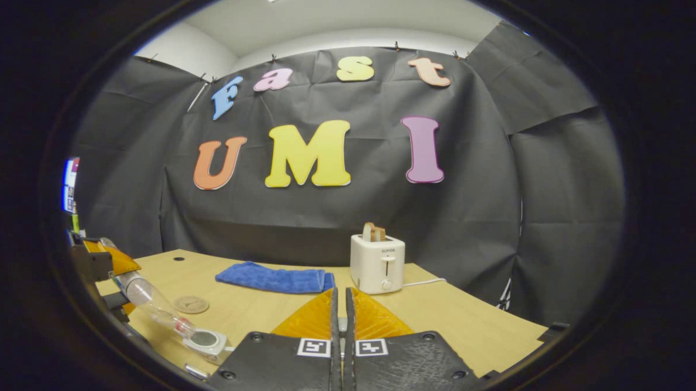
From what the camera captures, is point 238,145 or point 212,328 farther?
point 238,145

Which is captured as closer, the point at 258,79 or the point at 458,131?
the point at 458,131

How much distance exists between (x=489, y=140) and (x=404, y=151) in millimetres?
410

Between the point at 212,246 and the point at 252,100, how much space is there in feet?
2.955

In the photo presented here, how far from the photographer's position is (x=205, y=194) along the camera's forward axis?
770 millimetres

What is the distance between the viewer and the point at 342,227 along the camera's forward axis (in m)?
0.722

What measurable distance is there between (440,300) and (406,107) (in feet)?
2.690

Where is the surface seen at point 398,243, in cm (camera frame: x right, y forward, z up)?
(13.3, 47.8, -13.7)

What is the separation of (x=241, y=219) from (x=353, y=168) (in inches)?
21.14

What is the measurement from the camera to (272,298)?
407 millimetres

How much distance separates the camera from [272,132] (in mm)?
803

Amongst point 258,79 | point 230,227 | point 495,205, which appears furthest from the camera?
point 258,79

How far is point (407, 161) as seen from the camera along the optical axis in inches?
27.97

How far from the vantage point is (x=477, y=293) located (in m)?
0.607

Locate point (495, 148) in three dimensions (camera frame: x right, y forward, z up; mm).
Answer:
(635, 640, 255)

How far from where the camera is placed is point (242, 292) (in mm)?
411

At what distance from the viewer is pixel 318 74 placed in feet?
2.746

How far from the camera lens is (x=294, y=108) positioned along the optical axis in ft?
2.653

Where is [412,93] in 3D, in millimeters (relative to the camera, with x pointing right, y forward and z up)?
(295, 740, 537)

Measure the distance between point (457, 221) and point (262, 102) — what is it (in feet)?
3.644

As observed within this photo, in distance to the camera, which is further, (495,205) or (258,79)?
(258,79)

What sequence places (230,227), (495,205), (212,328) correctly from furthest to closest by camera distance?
(230,227), (495,205), (212,328)

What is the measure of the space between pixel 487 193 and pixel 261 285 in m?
0.894
